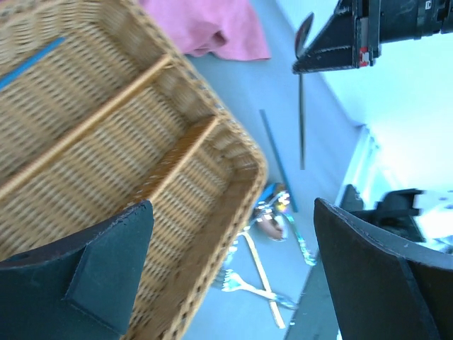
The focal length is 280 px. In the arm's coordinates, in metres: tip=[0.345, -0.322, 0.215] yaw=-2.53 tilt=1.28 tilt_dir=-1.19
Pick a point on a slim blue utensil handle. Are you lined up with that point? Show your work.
Slim blue utensil handle: pixel (30, 59)
Spot straight below the gripper: (124, 234)
Error right in the picture: about -0.115 m
Error up in the picture: about 0.154 m
Picture right, in the arm's axes = (cos(yaw), sin(yaw)) = (cos(-2.53), sin(-2.53)) = (-0.819, -0.574)
Picture up, in the arm's axes = (-sin(yaw), cos(yaw)) = (0.574, -0.819)
Move = error right * picture right + error up * picture up = -0.115 * (-0.819, -0.574) + 0.154 * (0.574, -0.819) = (0.183, -0.060) m
Goal = tip + move = (0.345, -0.322) + (0.183, -0.060) = (0.528, -0.382) m
Length of the move = sqrt(0.183^2 + (-0.060)^2) = 0.193 m
Lined up (within 0.02 m)? 0.193 >= 0.02, so no
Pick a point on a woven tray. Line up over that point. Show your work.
Woven tray: pixel (112, 124)
Spot straight below the gripper: (124, 234)
Error right in the picture: about -0.032 m
Error up in the picture: about 0.116 m
Picture right, in the arm's axes = (cos(yaw), sin(yaw)) = (cos(-2.53), sin(-2.53)) = (-0.819, -0.574)
Picture up, in the arm's axes = (-sin(yaw), cos(yaw)) = (0.574, -0.819)
Move = error right * picture right + error up * picture up = -0.032 * (-0.819, -0.574) + 0.116 * (0.574, -0.819) = (0.093, -0.077) m
Goal = tip + move = (0.345, -0.322) + (0.093, -0.077) = (0.438, -0.399) m
Length of the move = sqrt(0.093^2 + (-0.077)^2) = 0.121 m
Already lined up (within 0.02 m)? 0.121 >= 0.02, so no
